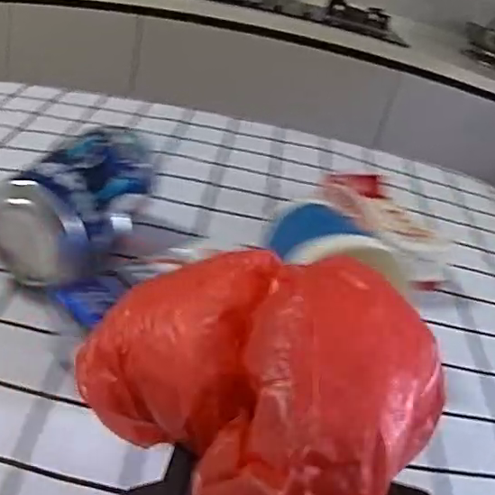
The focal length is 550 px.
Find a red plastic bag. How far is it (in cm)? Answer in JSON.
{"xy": [302, 380], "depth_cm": 8.8}
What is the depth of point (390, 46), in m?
1.447
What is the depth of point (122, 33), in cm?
142.1
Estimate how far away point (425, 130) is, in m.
1.573
